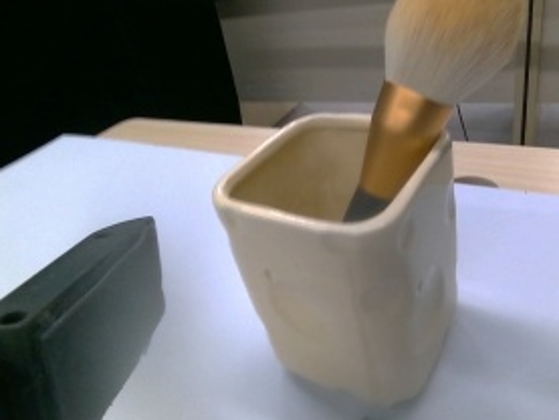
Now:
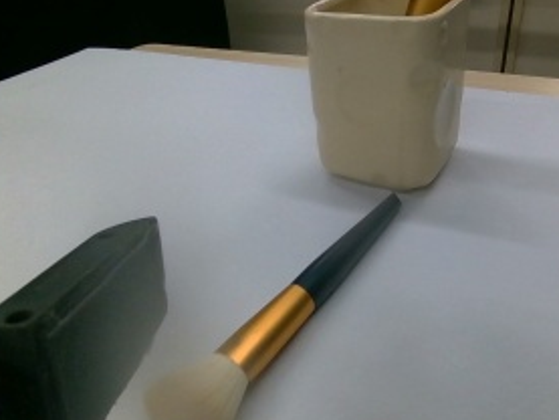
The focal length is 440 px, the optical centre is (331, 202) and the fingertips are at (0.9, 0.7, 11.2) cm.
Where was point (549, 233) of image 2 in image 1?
out of view
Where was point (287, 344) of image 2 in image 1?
out of view
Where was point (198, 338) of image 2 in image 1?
out of view
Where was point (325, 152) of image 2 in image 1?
[278, 348]
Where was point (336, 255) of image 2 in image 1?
out of view
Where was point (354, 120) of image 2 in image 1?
[300, 329]
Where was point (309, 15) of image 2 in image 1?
[219, 201]
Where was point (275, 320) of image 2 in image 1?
out of view
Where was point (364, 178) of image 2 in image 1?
[329, 387]
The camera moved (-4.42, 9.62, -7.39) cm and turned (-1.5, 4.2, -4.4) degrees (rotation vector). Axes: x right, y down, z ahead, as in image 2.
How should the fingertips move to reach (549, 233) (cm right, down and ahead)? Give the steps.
Same point in image 1: out of view, so can't triangulate
Depth ≈ 23.6 cm
Right of the camera = (x − centre x) × depth ÷ focal length = (549 − 331) × 23.6 ÷ 440 = 11.7 cm
Down from the camera = (y − centre y) × depth ÷ focal length = (233 − 202) × 23.6 ÷ 440 = 1.7 cm
Offset = (right, down, depth) − fingertips = (11.7, 1.7, 23.6) − (0.9, 0.7, 11.2) = (10.8, 1.0, 12.4) cm
Would closing now pinch that exact spot? no
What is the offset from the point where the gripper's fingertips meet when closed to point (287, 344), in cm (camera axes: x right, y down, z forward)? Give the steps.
Same point in image 1: out of view, so can't triangulate
Depth ≈ 19.3 cm
Right of the camera = (x − centre x) × depth ÷ focal length = (287 − 331) × 19.3 ÷ 440 = -1.9 cm
Down from the camera = (y − centre y) × depth ÷ focal length = (344 − 202) × 19.3 ÷ 440 = 6.2 cm
Offset = (right, down, depth) − fingertips = (-1.9, 6.2, 19.3) − (0.9, 0.7, 11.2) = (-2.8, 5.5, 8.1) cm
Would closing now pinch that exact spot? no
